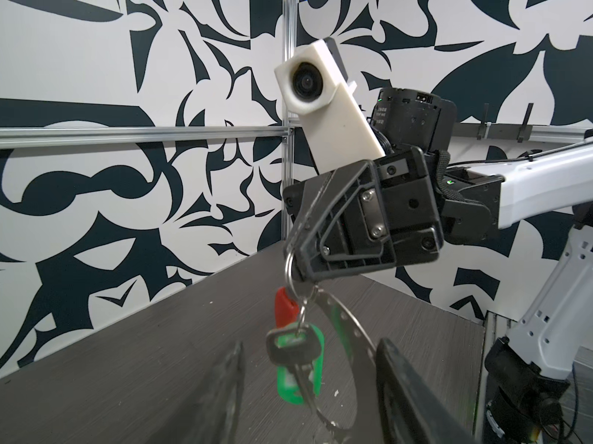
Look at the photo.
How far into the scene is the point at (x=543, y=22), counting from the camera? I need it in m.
roughly 0.463m
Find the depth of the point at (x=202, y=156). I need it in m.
roughly 0.735m
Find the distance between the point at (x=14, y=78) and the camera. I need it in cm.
roughly 43.9cm
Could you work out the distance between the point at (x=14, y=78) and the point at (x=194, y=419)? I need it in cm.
roughly 65.0cm
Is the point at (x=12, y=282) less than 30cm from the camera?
no
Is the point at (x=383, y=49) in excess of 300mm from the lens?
yes
